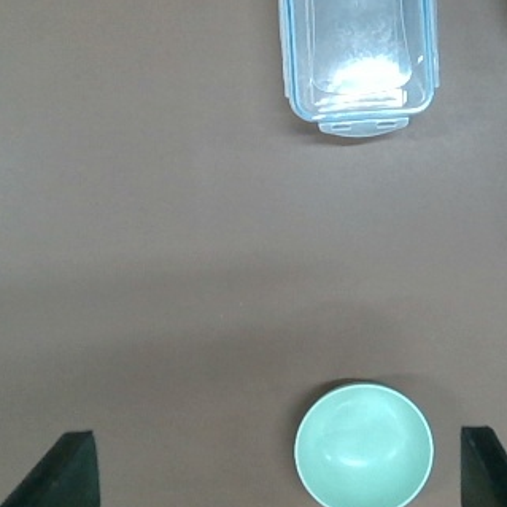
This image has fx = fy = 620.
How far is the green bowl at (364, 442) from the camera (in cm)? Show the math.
Physical size ~ 13.9 cm
Edges: (294, 450), (433, 450)
Size in the image = 433 - 294 = 139 px
Depth = focal length * physical size / size in the image = 620 * 13.9 / 139 = 62.0 cm
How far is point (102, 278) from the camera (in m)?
0.639
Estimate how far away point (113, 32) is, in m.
0.624
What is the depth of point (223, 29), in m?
0.623
